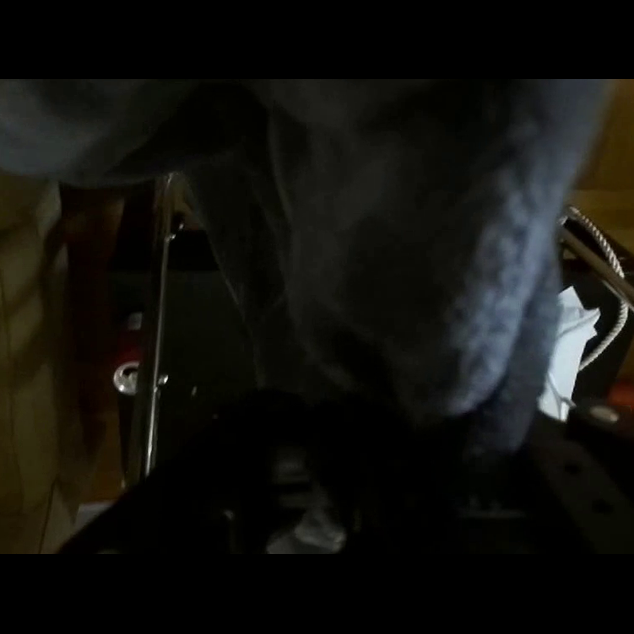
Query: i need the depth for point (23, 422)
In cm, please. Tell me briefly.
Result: Around 100.3 cm.
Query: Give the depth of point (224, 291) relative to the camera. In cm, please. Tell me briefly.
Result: Around 92.1 cm.
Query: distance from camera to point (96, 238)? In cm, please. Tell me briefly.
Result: Around 126.5 cm.
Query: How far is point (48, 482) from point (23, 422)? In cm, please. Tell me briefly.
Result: Around 19.0 cm, point to point.
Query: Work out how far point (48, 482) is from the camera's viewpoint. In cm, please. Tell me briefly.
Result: The depth is 113.7 cm.
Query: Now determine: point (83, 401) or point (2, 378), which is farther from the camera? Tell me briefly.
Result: Point (83, 401) is the farther one.
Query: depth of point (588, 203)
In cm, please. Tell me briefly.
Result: Its depth is about 145.8 cm.
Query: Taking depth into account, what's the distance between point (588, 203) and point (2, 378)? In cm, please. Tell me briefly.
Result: I get 128.1 cm.
